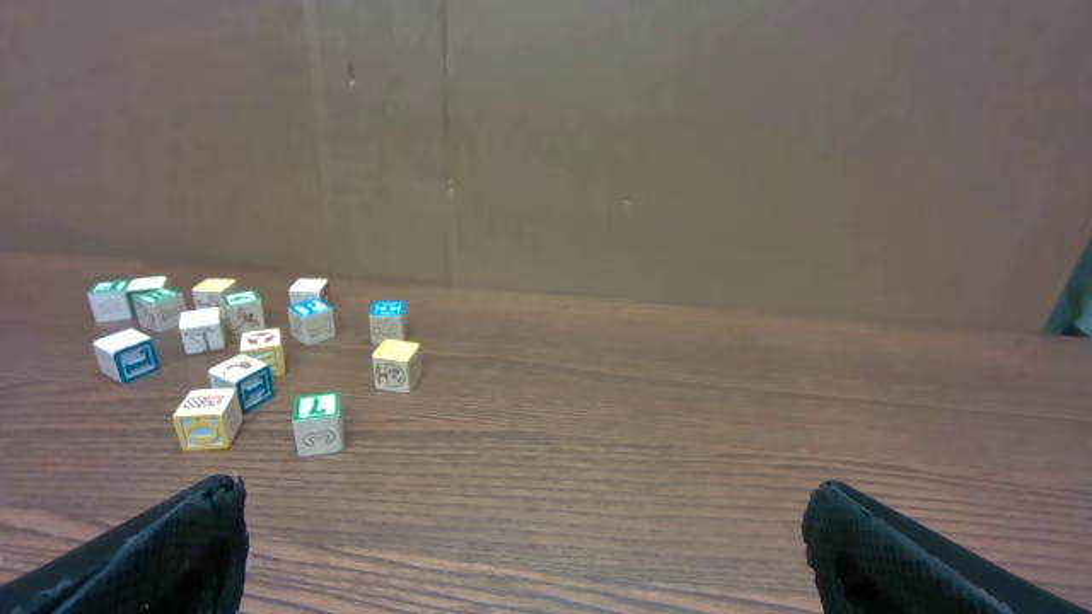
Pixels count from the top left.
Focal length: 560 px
Suppose the robot wants the yellow cube at (260, 341) dead centre in its view. Should it rotate the camera right or left? left
If the image were displayed upside down on a monitor, which of the white cube at (198, 323) or the green-faced cube at (316, 417) would a viewer see further down the screen? the white cube
The green-faced cube at (316, 417) gets reached by a sideways scan starting at the image centre if the scan goes which way, left or right? left
